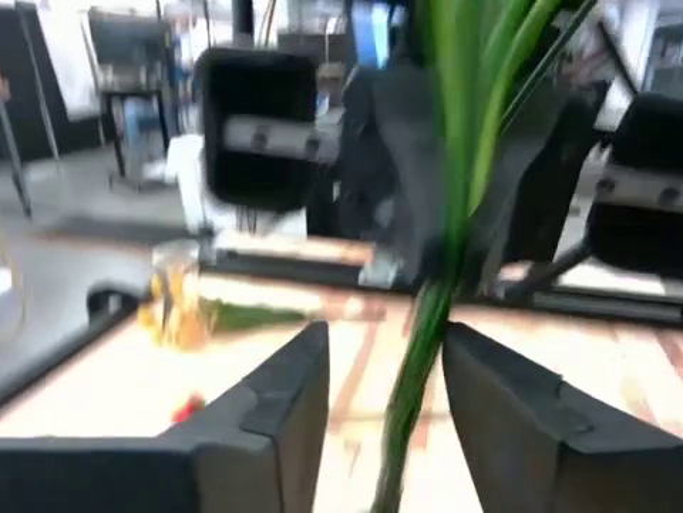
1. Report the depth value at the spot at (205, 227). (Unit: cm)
342.2 cm
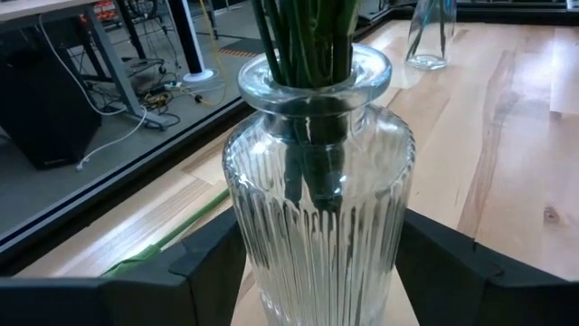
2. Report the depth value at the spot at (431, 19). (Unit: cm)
37.5 cm
